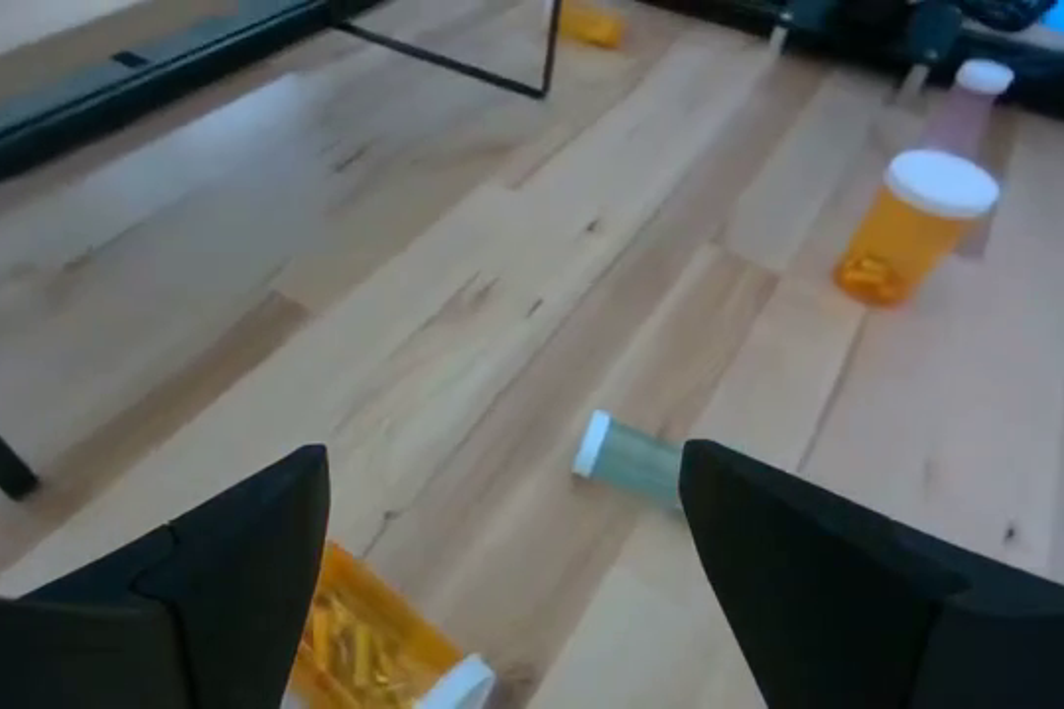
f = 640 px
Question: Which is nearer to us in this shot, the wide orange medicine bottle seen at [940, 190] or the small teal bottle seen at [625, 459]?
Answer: The small teal bottle

